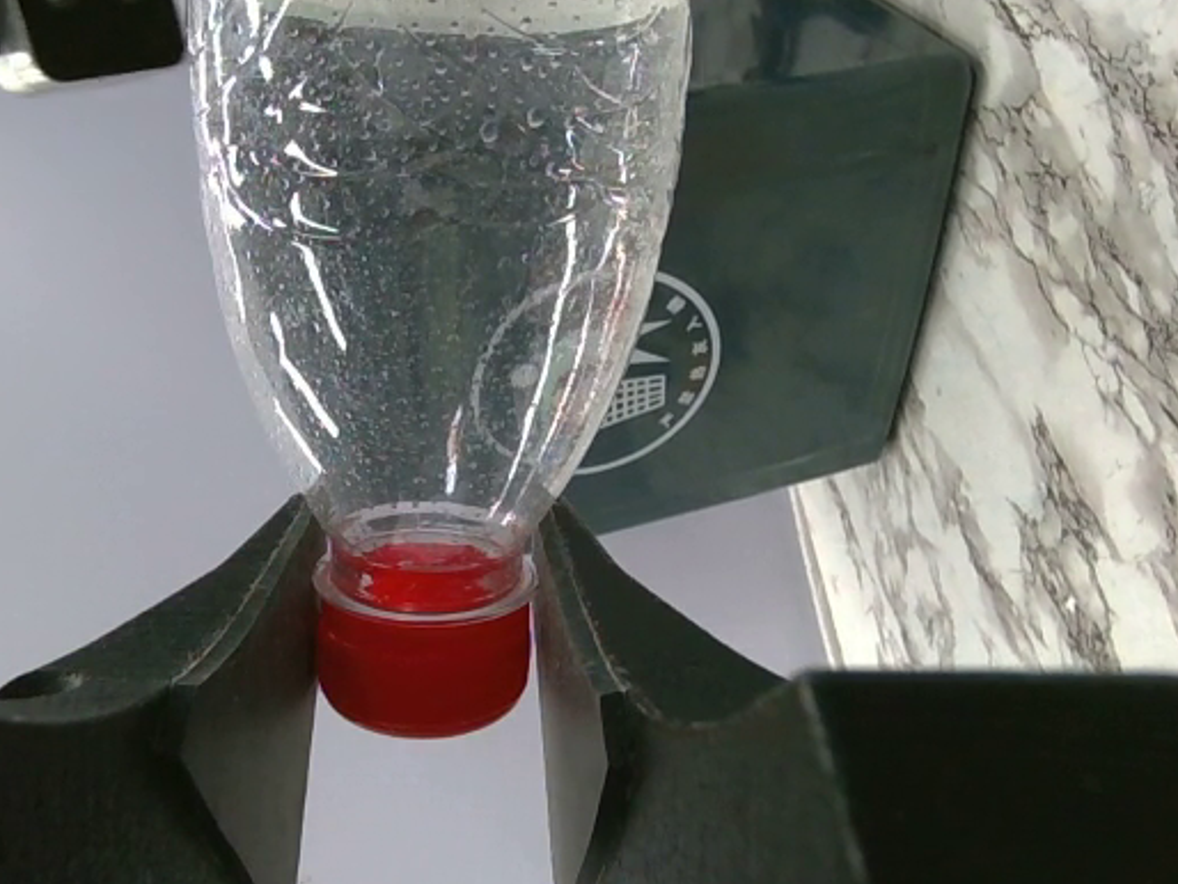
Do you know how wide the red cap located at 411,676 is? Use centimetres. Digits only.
2.8
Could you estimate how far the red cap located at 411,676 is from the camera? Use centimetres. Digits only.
11.3
